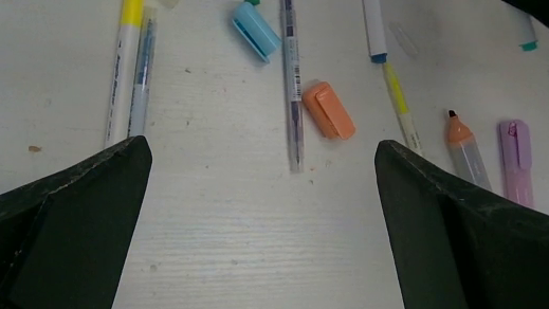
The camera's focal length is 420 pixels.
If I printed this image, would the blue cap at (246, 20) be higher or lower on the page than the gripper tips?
higher
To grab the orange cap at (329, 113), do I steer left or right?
right
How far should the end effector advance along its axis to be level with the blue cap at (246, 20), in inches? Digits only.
5.7
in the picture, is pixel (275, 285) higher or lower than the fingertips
lower
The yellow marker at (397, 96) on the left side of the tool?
no
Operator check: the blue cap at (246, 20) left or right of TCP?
left
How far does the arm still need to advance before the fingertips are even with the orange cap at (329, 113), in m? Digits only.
0.106
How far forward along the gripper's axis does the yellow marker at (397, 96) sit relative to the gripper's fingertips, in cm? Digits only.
13.9
